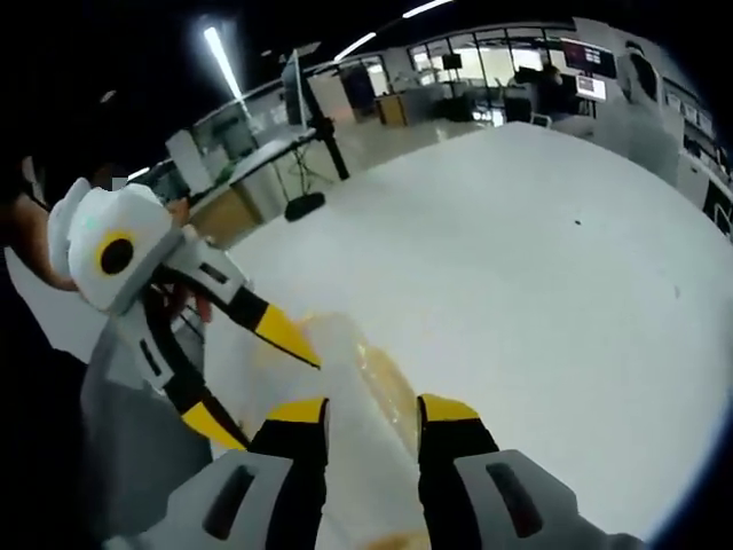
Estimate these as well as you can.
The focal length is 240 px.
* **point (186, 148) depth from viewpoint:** 3.48 metres
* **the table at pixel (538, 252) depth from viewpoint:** 0.25 metres
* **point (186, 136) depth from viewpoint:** 3.38 metres
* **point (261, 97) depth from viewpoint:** 3.64 metres
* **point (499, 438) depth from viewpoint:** 0.14 metres
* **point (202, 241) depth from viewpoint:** 0.13 metres
